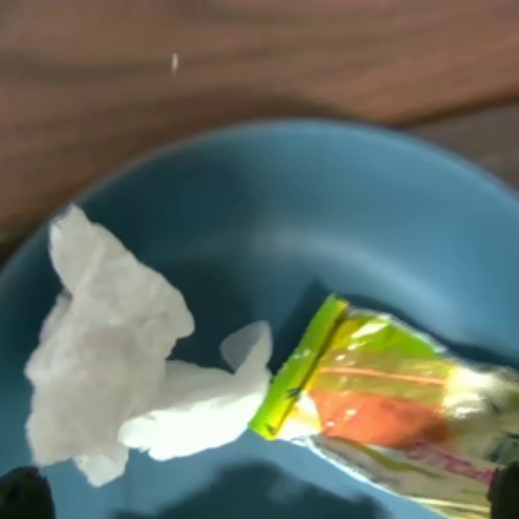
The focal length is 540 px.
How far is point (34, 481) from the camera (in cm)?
9.0
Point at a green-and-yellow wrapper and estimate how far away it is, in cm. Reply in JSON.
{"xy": [421, 418], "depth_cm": 17.9}
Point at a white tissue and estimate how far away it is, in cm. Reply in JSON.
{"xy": [120, 399], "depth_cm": 13.1}
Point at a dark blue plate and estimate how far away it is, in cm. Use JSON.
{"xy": [281, 211], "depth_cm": 18.8}
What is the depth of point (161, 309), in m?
0.134
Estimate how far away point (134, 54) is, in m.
0.217
